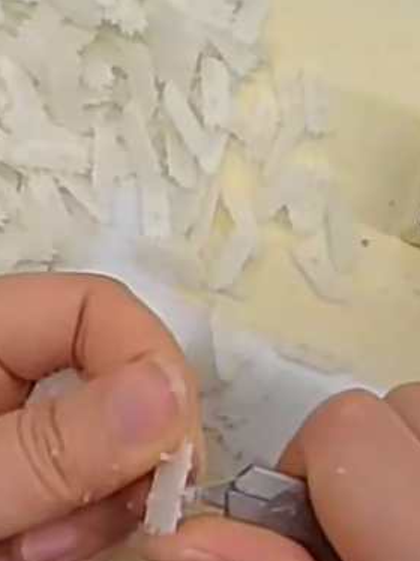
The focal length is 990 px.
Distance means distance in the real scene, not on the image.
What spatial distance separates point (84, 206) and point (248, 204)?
43mm

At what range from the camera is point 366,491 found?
17.1cm

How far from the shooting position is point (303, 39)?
270 millimetres

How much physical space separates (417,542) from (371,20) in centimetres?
15.9

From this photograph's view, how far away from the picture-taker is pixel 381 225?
10.52 inches

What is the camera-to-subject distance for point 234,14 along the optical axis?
0.260 meters

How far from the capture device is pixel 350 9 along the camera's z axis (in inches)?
10.79

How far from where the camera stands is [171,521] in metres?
0.171

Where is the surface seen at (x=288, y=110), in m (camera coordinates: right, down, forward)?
(0.021, -0.046, 0.265)

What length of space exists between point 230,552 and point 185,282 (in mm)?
99

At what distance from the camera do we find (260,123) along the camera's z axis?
0.263 metres

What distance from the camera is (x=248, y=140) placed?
262 millimetres

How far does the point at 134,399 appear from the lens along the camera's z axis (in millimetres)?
171

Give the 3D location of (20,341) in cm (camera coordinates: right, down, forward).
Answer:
(-3.7, 1.2, 19.2)

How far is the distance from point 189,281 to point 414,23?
0.321ft

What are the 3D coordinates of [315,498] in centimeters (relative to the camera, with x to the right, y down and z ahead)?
(1.8, 3.8, 17.7)
